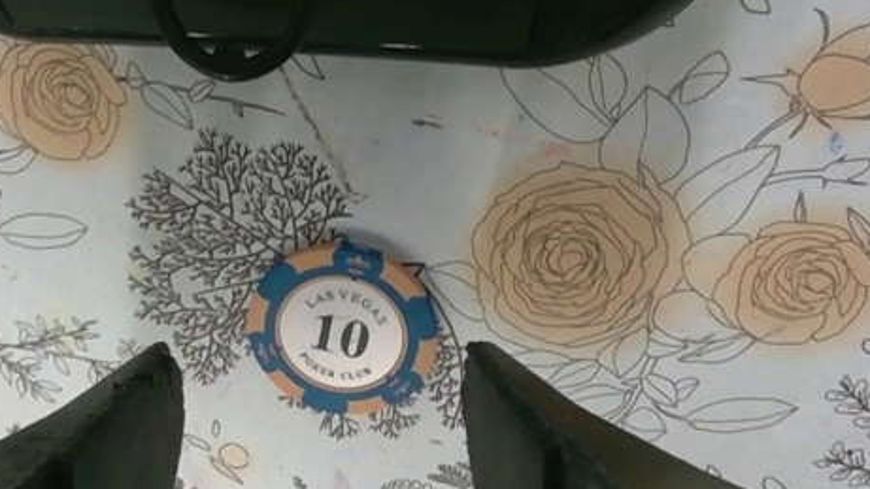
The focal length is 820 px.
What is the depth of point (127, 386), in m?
0.12
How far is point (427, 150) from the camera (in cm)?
15.3
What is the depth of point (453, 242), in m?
0.16
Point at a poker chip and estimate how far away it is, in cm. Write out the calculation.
Position in the image: (344, 329)
Endpoints: (255, 356), (431, 303)
Size in pixels = √((431 − 255)² + (356 − 303)²) = 184 px
Real size ≈ 4.0 cm
Distance from the camera = focal length × real size ÷ size in pixels = 820 × 4.0 ÷ 184 = 17.8 cm
